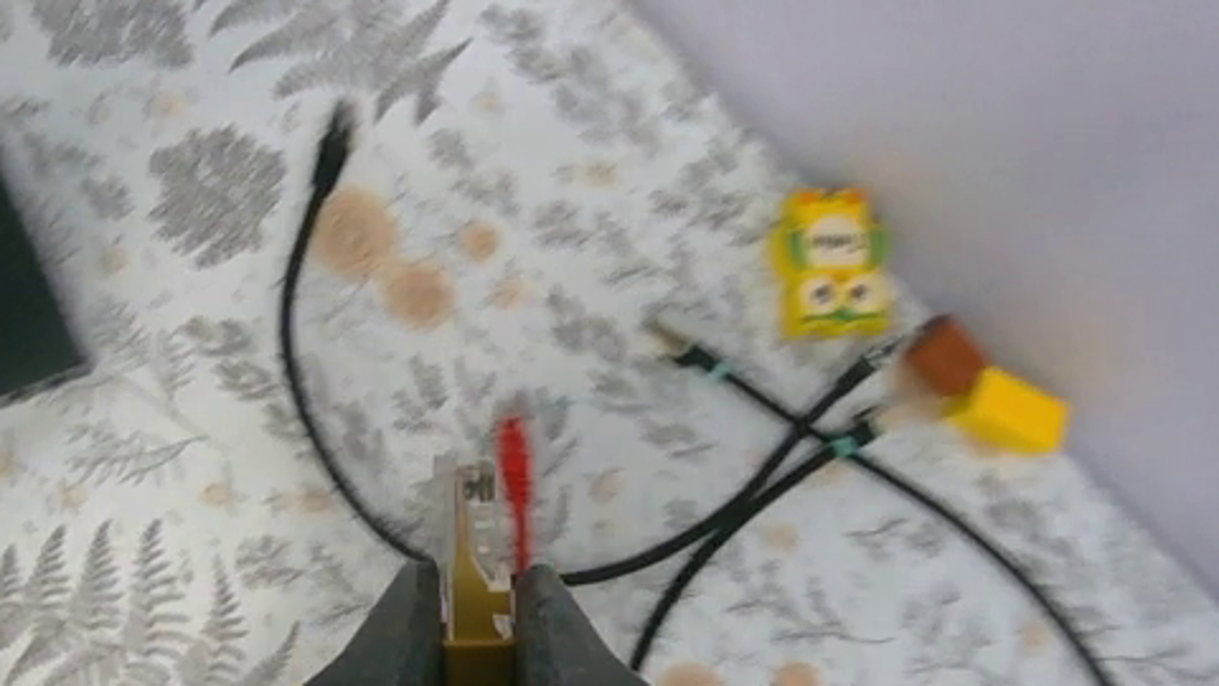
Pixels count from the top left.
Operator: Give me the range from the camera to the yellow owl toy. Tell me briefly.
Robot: Depth: 52.1 centimeters.
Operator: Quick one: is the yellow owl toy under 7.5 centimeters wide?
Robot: Yes
